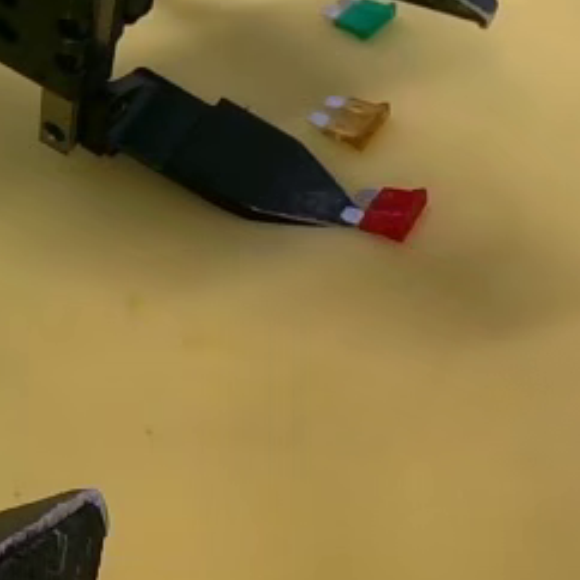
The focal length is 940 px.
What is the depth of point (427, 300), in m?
0.229
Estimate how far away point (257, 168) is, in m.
0.244
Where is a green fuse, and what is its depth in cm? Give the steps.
Position in the image: (360, 15)
Opposite edges: (331, 19), (391, 19)
Size in the image = 391 − 331 = 60 px
Physical size ≈ 1.9 cm
Distance from the camera = focal length × physical size / size in the image = 940 × 1.9 / 60 = 29.8 cm
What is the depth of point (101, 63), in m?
0.216
